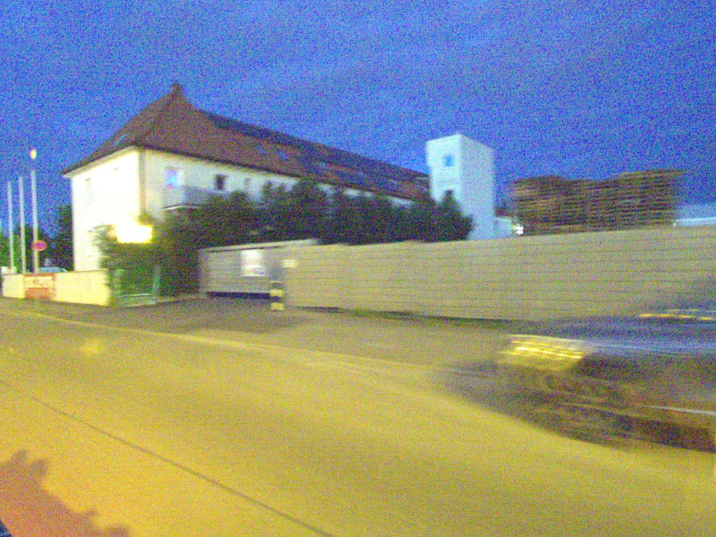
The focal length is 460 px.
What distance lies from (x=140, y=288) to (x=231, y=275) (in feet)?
13.2

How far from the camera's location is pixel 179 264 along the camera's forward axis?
2077 centimetres

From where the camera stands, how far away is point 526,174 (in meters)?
18.3

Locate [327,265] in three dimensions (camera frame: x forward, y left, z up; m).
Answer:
(14.21, 0.95, 0.09)

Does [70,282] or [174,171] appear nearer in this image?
[70,282]

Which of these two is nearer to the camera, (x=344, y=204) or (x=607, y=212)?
(x=607, y=212)

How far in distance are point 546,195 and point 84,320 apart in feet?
53.9

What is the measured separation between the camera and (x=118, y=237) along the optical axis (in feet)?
61.0

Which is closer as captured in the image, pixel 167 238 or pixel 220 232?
pixel 167 238

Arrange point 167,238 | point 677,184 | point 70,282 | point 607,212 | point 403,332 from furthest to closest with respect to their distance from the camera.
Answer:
point 70,282, point 167,238, point 607,212, point 677,184, point 403,332

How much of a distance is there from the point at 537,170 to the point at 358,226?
1649 centimetres

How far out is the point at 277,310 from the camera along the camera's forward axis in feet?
43.0

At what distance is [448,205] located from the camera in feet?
137

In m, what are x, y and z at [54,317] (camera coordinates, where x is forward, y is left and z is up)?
(13.46, 9.38, -1.49)

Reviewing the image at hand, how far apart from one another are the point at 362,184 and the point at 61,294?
882 inches

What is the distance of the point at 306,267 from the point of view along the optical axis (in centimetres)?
1474

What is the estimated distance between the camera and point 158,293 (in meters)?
20.0

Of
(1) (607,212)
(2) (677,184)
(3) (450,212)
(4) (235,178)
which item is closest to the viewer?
(2) (677,184)

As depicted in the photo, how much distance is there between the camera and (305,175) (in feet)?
94.7

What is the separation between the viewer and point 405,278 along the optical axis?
12548mm

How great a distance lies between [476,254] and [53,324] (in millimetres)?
11023

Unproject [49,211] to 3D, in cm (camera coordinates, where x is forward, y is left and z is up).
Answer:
(6504, 4618, 820)

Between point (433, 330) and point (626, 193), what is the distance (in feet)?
39.0
